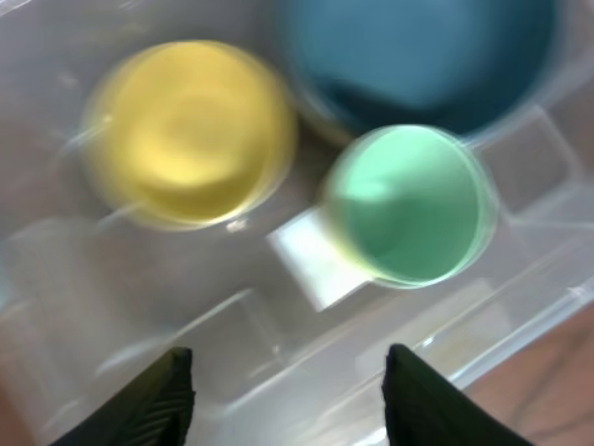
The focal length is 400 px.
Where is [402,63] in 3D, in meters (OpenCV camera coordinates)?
(0.077, -0.116, 0.295)

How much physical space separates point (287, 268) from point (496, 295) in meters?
0.165

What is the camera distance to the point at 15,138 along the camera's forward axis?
1.029 ft

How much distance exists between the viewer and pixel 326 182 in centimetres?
32.2

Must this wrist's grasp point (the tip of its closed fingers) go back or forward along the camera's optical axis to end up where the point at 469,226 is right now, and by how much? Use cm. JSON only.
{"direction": "forward", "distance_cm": 11.5}

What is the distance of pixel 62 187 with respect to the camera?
1.025 feet

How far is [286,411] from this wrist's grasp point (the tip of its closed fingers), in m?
0.237

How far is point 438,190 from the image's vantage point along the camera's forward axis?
23.7cm

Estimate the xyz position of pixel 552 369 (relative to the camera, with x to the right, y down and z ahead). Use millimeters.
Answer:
(198, 114, 318)

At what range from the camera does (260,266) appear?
31.4 cm

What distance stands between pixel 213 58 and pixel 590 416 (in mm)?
386

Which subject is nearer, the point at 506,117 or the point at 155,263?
the point at 506,117

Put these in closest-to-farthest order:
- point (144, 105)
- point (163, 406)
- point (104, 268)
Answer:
point (163, 406) < point (144, 105) < point (104, 268)

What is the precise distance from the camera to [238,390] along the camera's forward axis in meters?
0.305

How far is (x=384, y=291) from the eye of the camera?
317 millimetres

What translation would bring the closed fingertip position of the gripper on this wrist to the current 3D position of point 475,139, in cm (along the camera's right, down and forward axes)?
(10.7, -8.1, 13.8)

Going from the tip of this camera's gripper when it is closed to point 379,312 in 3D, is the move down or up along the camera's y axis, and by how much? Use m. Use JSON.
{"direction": "down", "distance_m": 0.036}

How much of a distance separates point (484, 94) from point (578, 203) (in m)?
0.140

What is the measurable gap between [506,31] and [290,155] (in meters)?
0.169

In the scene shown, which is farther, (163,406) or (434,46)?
(434,46)

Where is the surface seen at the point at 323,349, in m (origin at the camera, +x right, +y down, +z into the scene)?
(0.020, 0.098, 0.310)

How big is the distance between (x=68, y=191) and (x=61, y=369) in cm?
13.9

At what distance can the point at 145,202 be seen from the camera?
0.269 m

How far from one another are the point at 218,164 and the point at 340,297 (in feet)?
0.452

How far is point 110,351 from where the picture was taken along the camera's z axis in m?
0.303

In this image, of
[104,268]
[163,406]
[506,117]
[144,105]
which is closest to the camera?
[163,406]
